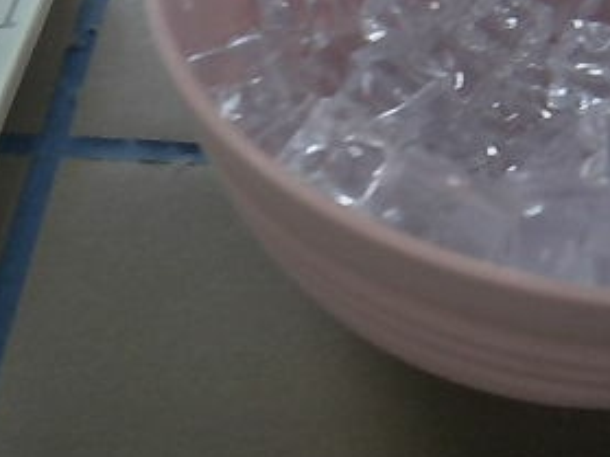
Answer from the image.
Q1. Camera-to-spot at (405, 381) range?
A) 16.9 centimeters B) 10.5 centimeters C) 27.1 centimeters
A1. C)

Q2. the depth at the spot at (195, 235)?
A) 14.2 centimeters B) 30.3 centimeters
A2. B)

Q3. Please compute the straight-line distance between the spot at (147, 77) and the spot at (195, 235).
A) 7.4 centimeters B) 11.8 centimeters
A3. A)

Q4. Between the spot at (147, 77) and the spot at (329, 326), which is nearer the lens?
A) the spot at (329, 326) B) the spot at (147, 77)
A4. A)

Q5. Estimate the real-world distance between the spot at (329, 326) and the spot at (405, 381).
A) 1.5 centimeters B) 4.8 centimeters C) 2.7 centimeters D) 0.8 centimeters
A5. C)

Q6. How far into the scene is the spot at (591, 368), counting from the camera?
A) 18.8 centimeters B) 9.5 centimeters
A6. A)

